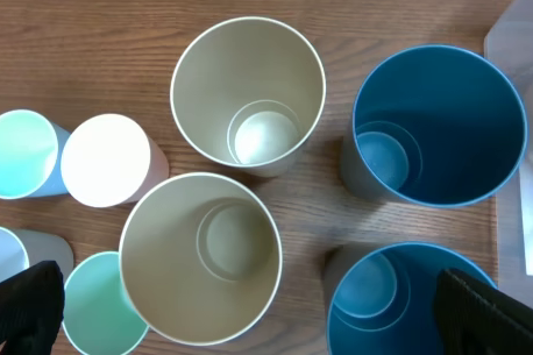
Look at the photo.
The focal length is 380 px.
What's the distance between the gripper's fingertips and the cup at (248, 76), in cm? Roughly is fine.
23cm
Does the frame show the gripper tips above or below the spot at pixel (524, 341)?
above
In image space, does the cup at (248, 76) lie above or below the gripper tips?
above
